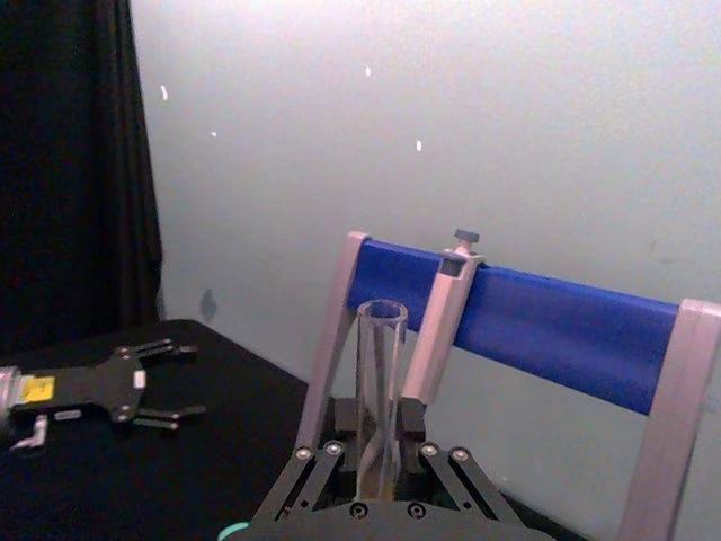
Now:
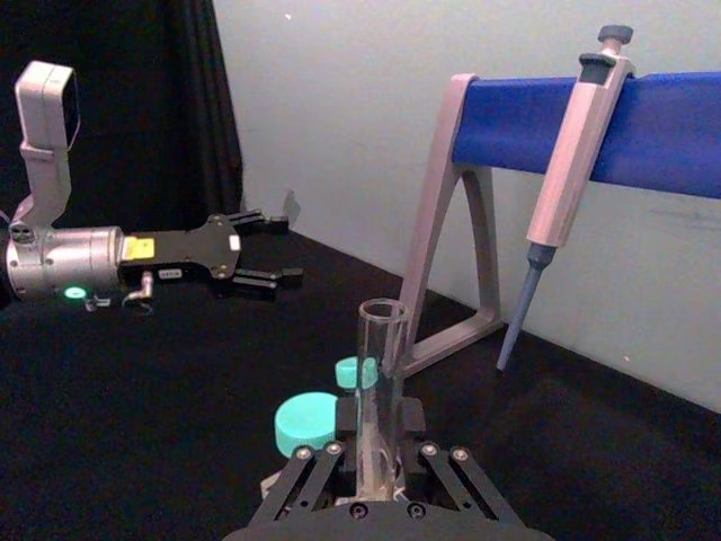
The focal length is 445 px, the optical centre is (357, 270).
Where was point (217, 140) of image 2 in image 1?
[137, 233]
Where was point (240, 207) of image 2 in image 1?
[157, 302]
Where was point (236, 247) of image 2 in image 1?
[140, 384]
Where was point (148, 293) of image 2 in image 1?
[40, 440]
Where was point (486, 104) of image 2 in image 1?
[375, 262]
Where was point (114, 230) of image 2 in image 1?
[10, 371]
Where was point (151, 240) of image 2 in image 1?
[51, 379]
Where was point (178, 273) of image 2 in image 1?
[77, 413]
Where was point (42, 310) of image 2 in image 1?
out of view
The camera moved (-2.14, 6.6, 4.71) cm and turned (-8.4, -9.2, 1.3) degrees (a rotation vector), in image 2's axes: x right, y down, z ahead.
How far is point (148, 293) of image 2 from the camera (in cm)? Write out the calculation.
Same point in image 1: (40, 440)
Lens distortion: small
With the camera's turn undone = (40, 440) rotated by (8.4, 9.2, -1.3) degrees = (150, 363)
Parallax in y = 363 − 293 = 70 px
Pixels from centre = 363 − 270 = 93 px
Depth = (focal length × move down − pixels from centre × move ahead) ÷ parallax = (445 × 6.6 − 93 × 4.71) ÷ 70 = (2937 − 438.03) ÷ 70 = 2498.97 ÷ 70 = 35.7 cm
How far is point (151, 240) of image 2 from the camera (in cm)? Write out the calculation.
Same point in image 1: (51, 379)
Lens distortion: small
With the camera's turn undone = (51, 379) rotated by (8.4, 9.2, -1.3) degrees = (154, 311)
Parallax in y = 311 − 240 = 71 px
Pixels from centre = 311 − 270 = 41 px
Depth = (focal length × move down − pixels from centre × move ahead) ÷ parallax = (445 × 6.6 − 41 × 4.71) ÷ 71 = (2937 − 193.11) ÷ 71 = 2743.89 ÷ 71 = 38.6 cm
